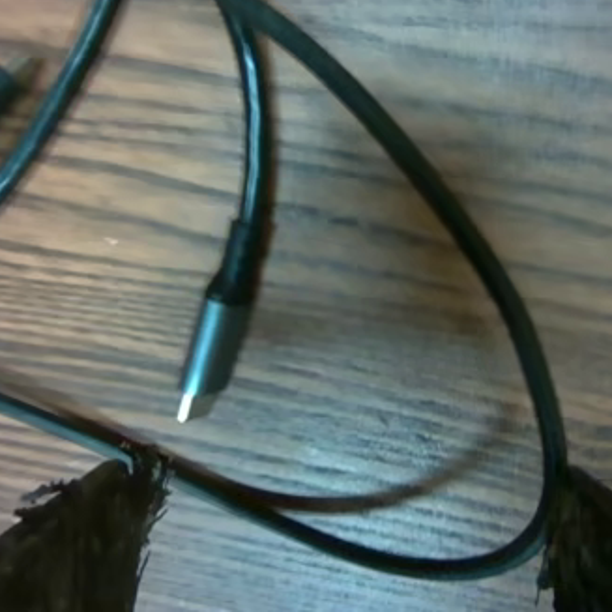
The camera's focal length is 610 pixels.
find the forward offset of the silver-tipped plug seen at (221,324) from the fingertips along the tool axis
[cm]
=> The silver-tipped plug seen at (221,324) is 3.6 centimeters ahead.
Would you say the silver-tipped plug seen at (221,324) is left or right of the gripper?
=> Left, no doubt.
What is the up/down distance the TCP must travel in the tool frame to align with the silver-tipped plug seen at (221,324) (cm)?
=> 1.0 centimeters up.
